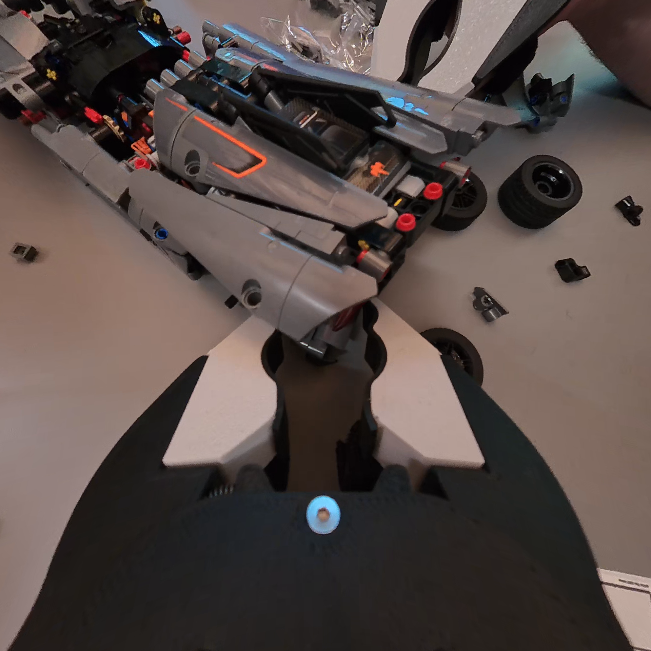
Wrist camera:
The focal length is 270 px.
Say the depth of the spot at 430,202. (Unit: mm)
89
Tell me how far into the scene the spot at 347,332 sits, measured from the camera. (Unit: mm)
109
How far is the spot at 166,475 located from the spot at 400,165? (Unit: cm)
10.8
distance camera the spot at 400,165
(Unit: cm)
9.0
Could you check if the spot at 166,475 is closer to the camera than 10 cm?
Yes.
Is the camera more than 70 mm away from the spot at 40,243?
Yes.
